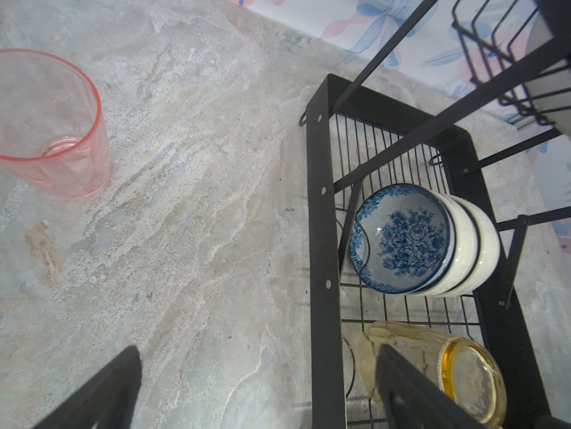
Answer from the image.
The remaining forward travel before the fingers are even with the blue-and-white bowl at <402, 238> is 7.7 inches.
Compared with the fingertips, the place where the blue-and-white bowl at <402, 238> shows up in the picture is higher.
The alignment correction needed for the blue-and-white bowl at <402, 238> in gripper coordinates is 7.2 inches to the right and 2.6 inches down.
